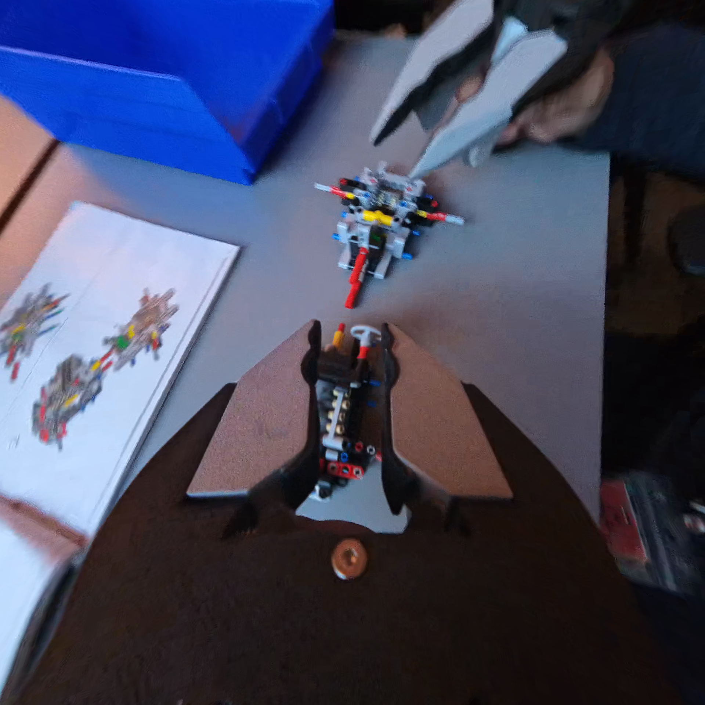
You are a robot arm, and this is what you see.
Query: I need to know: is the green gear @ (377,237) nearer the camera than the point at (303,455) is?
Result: no
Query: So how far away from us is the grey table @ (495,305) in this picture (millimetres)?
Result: 236 millimetres
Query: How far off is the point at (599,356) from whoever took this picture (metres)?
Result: 0.216 metres
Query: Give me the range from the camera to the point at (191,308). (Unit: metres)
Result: 0.259 metres
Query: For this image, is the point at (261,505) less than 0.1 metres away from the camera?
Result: yes
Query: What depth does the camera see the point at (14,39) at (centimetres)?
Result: 29.6 centimetres
